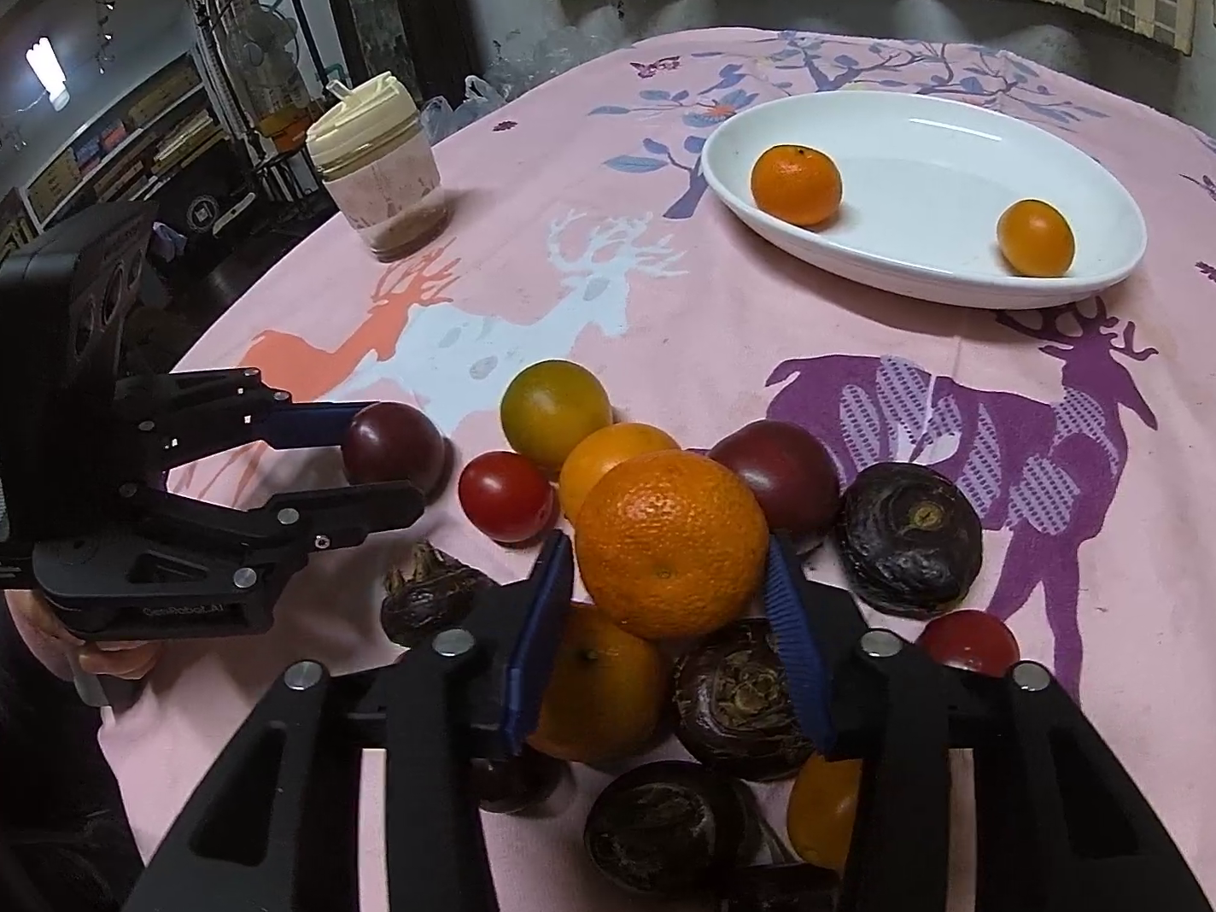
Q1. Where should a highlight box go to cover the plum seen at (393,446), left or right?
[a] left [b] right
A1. a

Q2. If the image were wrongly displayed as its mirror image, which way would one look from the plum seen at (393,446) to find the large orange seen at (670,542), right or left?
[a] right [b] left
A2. b

